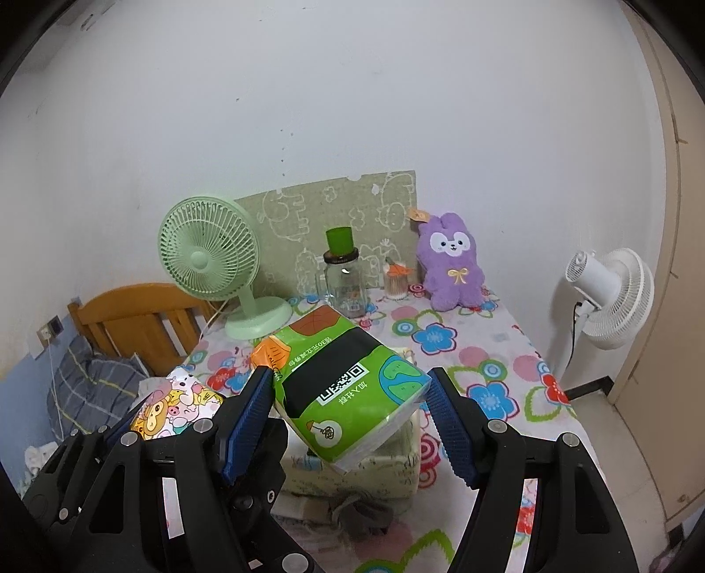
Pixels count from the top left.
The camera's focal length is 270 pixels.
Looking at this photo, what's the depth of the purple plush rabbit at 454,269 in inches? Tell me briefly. Roughly 20.7 inches from the viewpoint.
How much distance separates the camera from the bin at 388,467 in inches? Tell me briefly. Estimated at 7.5 inches.
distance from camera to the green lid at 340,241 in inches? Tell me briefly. That's 20.2 inches.
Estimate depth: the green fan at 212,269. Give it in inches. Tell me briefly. Around 17.5 inches.
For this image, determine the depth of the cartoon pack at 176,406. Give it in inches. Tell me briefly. Depth: 4.3 inches.
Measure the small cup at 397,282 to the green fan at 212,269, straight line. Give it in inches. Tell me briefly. Roughly 15.3 inches.
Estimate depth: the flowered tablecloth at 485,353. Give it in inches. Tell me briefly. I'd say 16.3 inches.
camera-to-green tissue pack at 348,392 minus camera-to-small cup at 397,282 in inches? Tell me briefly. That's about -19.8 inches.
